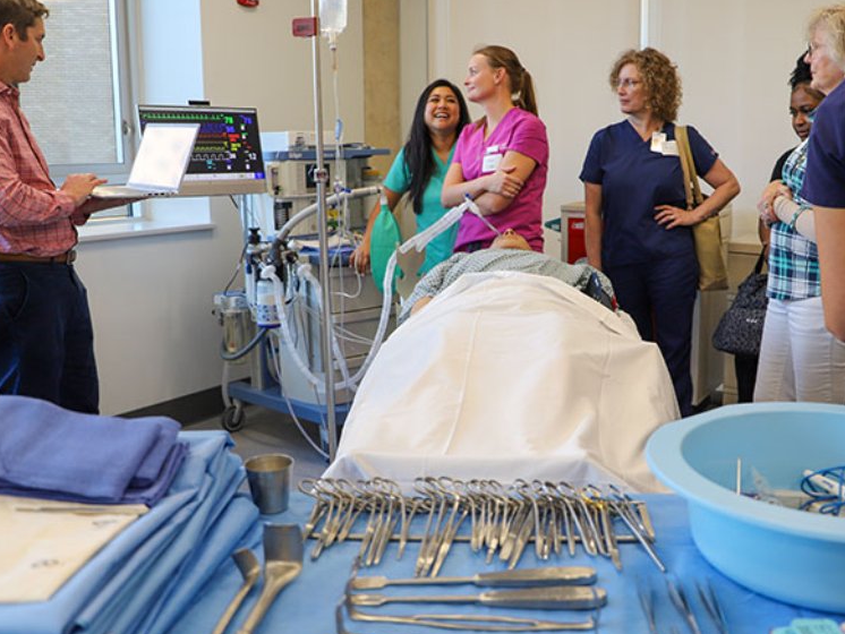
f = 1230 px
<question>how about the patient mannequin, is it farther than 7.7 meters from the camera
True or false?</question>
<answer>false</answer>
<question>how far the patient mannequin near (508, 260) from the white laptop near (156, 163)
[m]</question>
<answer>0.93 meters</answer>
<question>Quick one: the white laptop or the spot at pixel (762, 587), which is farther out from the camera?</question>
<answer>the white laptop</answer>
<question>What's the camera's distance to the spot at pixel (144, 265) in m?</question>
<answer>4.42 meters</answer>
